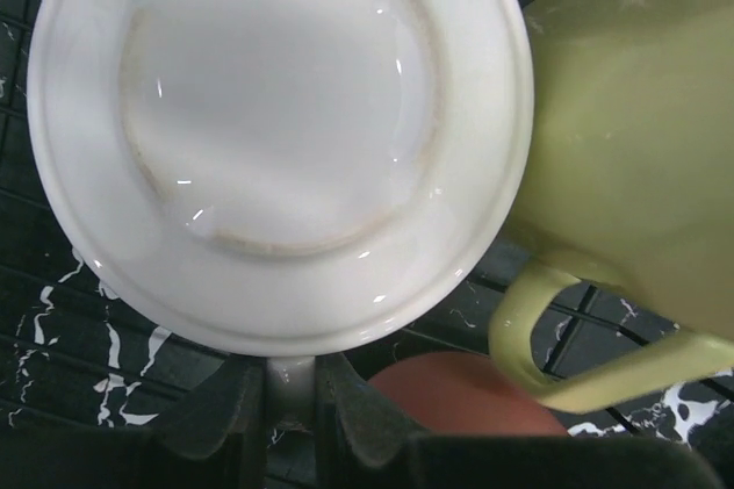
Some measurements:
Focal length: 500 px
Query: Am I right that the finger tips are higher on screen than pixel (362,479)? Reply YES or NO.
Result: YES.
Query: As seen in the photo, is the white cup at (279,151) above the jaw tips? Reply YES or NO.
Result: YES.
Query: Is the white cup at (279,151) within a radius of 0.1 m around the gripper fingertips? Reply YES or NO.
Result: YES.
